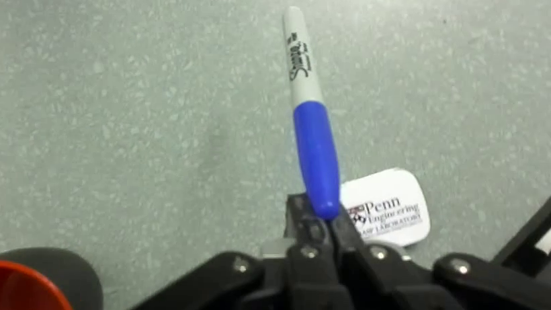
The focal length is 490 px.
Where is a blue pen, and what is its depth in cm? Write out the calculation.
Location: (316, 148)
Endpoints: (294, 116), (326, 110)
Span in pixels = √((326 - 294)² + (116 - 110)²) = 33 px
True span ≈ 1.2 cm
Depth = focal length × true span / span in pixels = 490 × 1.2 / 33 = 17.8 cm
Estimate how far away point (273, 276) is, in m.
0.125
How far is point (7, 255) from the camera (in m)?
0.276
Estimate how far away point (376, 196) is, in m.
0.319
